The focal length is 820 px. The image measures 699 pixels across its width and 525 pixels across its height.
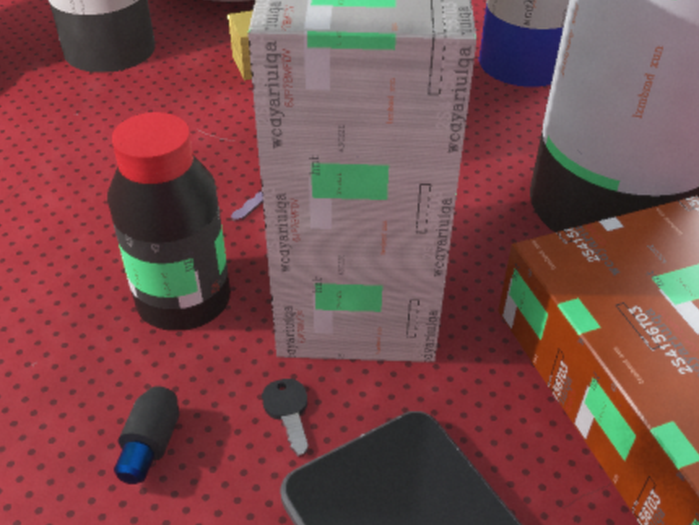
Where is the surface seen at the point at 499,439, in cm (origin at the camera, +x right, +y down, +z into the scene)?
(6.2, 7.3, 33.2)

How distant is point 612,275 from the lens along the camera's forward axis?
1.109ft

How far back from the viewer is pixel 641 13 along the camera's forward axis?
0.329 metres

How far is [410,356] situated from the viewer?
1.175ft

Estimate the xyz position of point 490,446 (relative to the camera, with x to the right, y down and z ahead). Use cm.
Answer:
(5.7, 7.5, 33.0)

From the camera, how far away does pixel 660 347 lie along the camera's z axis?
310 millimetres

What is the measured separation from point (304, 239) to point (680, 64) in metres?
0.170

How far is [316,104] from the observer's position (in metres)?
0.270

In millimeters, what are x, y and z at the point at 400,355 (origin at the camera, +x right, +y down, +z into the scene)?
(22, 41, 358)

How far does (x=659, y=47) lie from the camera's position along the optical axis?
1.094 feet

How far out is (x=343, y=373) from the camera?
35.6cm

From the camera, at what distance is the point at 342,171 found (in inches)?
11.35

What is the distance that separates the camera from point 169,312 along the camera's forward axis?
36.4 centimetres
